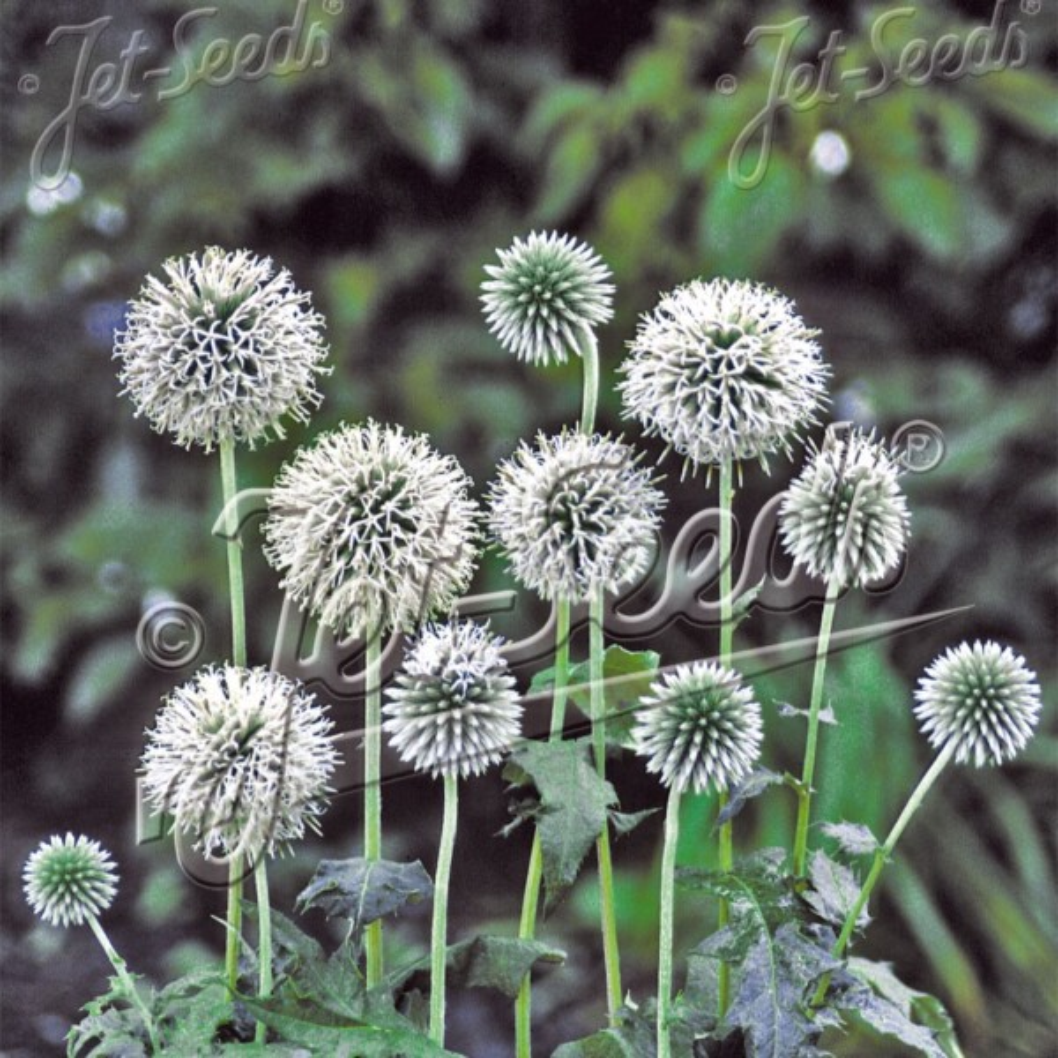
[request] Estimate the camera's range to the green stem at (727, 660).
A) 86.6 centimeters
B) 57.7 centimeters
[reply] B) 57.7 centimeters
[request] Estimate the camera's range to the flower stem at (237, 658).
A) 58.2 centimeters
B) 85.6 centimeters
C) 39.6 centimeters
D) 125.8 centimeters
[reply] A) 58.2 centimeters
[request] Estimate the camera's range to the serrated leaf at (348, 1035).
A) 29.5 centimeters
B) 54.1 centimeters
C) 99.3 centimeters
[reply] B) 54.1 centimeters
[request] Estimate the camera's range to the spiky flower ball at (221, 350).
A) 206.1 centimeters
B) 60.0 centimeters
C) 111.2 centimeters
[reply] B) 60.0 centimeters
